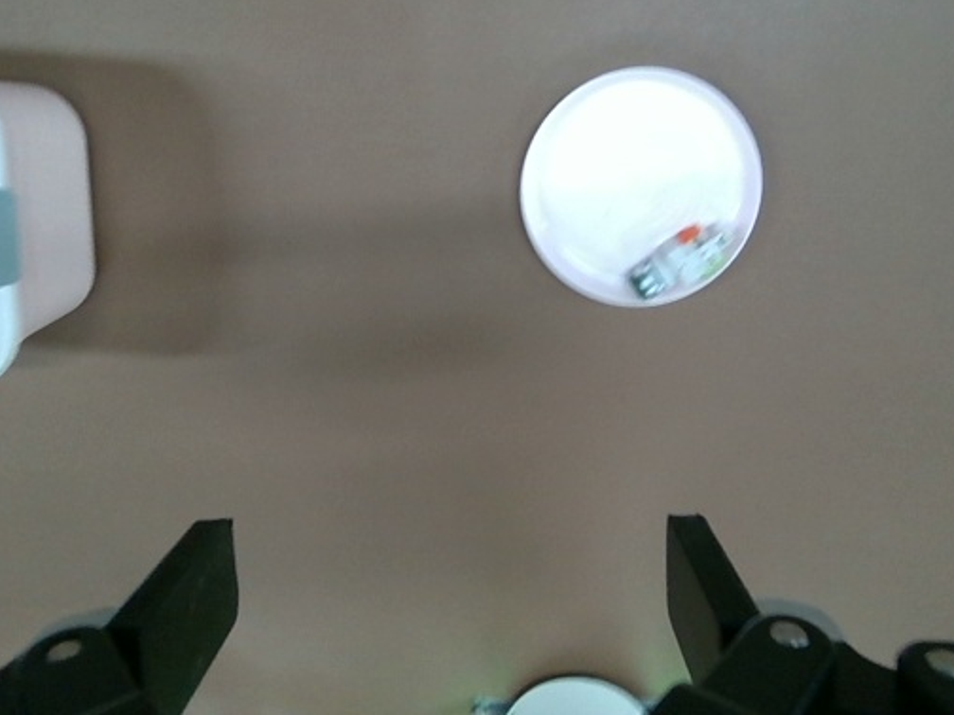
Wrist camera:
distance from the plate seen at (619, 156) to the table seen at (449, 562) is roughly 15.7 inches
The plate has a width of 7.4 inches.
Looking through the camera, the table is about 26.6 inches away.
